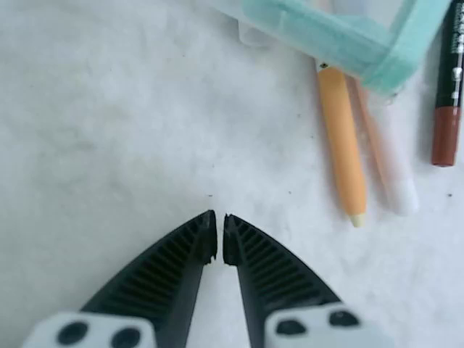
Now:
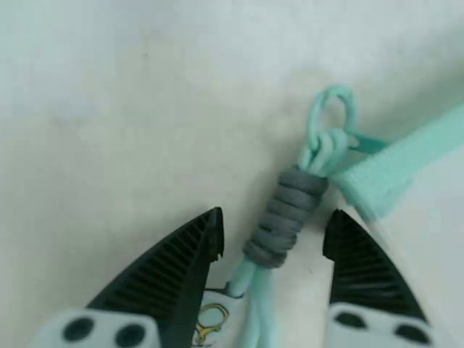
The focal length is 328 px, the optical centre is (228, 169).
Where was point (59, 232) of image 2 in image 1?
out of view
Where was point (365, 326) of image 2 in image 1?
on the gripper
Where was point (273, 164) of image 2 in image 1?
out of view
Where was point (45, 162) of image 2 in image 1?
out of view
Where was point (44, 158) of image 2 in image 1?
out of view
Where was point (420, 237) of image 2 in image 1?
out of view
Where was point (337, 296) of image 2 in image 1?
on the gripper
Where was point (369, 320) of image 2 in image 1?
on the gripper
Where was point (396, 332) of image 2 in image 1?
on the gripper
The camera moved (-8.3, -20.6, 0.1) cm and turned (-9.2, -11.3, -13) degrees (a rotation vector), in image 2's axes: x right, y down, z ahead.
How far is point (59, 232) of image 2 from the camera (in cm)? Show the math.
In image 1: out of view, so can't triangulate
Depth ~ 16.5 cm
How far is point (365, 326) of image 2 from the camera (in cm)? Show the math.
In image 1: it moves with the camera, so can't triangulate
Depth ~ 7.6 cm
